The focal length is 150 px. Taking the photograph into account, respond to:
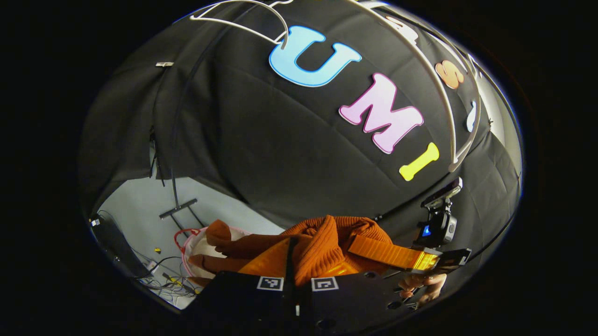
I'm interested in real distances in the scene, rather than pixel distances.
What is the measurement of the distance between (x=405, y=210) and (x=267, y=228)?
3.345ft

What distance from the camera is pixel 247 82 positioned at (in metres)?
0.479

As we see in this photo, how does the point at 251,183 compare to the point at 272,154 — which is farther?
the point at 251,183

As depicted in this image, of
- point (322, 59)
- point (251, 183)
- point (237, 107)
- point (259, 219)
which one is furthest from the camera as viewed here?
point (259, 219)

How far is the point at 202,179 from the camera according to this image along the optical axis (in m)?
0.901

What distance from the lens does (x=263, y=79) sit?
1.542 feet

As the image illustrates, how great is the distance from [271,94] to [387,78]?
0.473 meters

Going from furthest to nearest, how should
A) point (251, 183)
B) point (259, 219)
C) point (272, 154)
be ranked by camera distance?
1. point (259, 219)
2. point (251, 183)
3. point (272, 154)

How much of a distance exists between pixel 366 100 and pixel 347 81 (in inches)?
4.24

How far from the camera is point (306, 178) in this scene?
756 millimetres

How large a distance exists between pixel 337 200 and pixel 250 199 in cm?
57.1

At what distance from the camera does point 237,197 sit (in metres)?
0.986

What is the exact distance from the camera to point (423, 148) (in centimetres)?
54.8

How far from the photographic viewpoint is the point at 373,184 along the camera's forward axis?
0.726m

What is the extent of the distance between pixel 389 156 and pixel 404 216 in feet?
1.864

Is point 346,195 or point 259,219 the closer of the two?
point 346,195

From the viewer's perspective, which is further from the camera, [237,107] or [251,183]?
[251,183]

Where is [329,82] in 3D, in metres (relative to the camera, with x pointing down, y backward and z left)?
(-0.375, -0.461, -0.114)

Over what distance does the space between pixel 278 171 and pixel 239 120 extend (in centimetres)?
34.5

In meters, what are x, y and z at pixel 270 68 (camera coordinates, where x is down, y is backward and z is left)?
(-0.444, -0.438, 0.109)

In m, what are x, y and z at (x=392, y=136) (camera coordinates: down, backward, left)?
(-0.173, -0.553, -0.414)

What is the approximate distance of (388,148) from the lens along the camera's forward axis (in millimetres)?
591

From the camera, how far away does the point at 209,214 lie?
2.727ft
